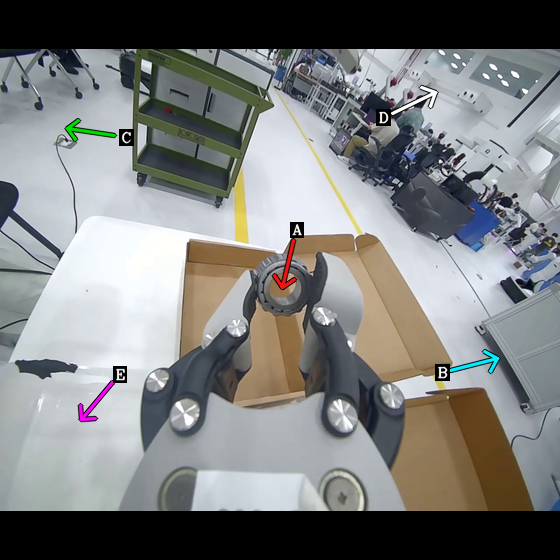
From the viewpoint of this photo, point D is 16.9 feet away.
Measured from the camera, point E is 0.9 feet away.
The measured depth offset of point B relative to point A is 5.3 feet.
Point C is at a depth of 4.6 feet.
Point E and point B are 11.1 feet apart.
